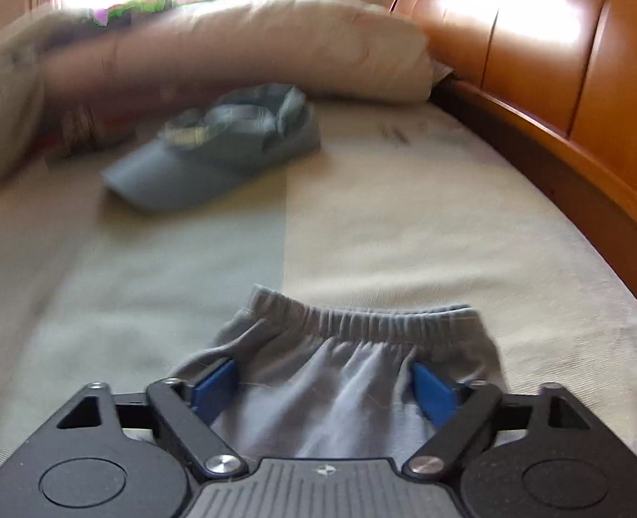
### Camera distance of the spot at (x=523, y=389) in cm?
about 14.4cm

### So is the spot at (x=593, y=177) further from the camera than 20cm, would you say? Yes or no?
yes

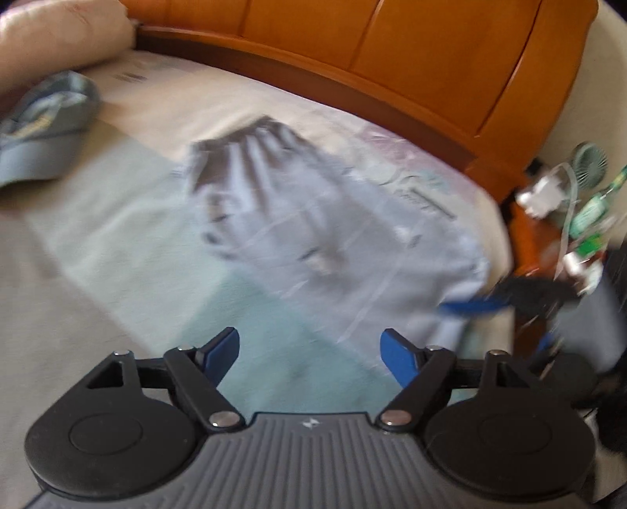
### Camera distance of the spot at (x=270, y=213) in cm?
about 26.5cm

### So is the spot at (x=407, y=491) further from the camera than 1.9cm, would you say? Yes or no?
yes

